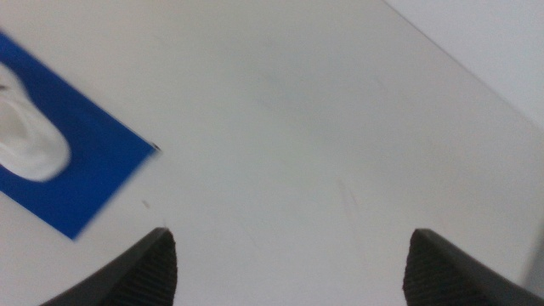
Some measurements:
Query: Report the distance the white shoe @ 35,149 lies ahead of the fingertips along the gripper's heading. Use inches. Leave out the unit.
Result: 7.6
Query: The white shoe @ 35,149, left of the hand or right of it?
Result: left
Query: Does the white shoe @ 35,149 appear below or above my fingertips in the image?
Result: above
